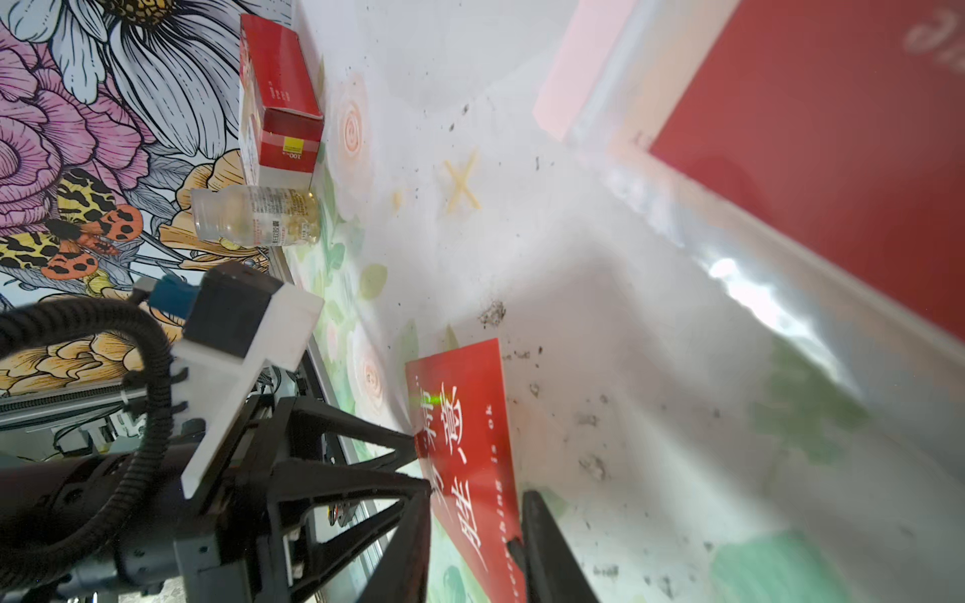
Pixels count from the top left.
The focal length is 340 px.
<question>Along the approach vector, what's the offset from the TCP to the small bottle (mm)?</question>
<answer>239 mm forward.</answer>
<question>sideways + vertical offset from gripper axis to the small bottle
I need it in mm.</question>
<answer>Move the gripper 194 mm left and 27 mm up.</answer>
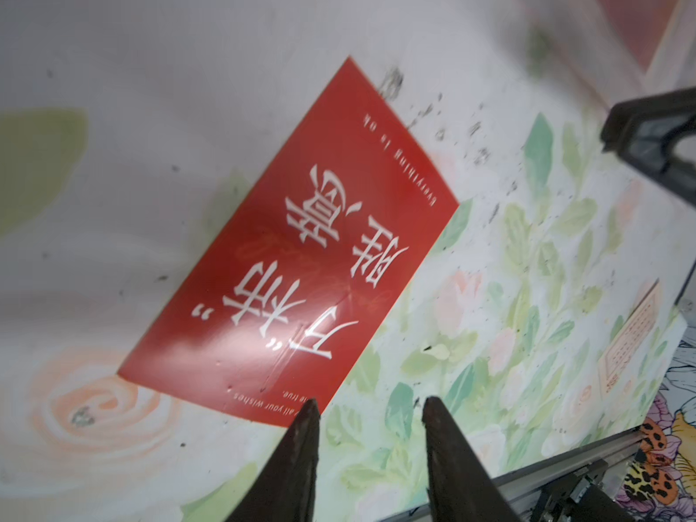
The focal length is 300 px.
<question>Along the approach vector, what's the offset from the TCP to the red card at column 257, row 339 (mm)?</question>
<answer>37 mm forward.</answer>
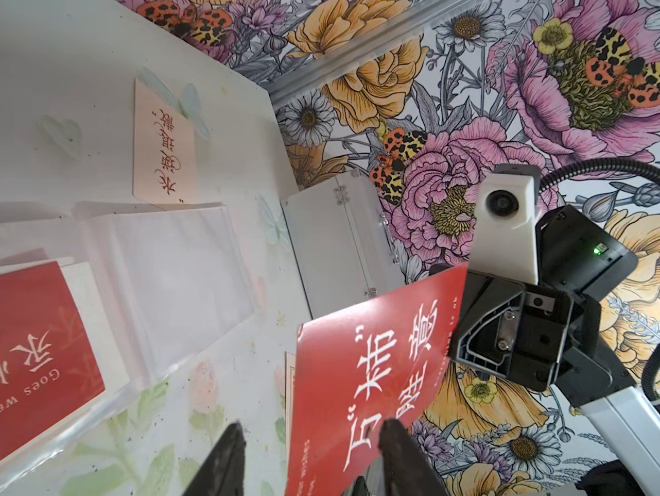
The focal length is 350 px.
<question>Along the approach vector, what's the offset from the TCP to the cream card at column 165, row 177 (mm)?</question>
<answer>323 mm forward.</answer>
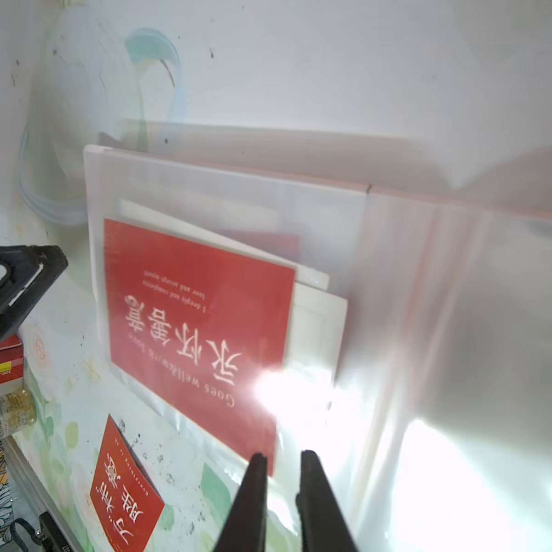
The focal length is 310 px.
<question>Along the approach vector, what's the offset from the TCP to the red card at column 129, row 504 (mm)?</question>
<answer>111 mm forward.</answer>
